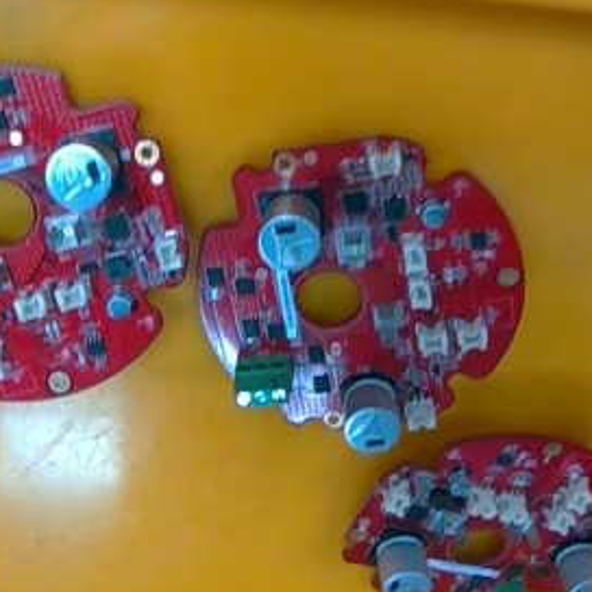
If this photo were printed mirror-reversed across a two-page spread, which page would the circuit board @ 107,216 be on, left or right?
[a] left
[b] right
b
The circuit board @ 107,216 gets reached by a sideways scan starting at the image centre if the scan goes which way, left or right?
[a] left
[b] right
a
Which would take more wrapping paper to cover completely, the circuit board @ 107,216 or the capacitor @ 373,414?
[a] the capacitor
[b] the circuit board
b
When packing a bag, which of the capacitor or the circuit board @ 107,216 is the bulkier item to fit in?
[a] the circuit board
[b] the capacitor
a
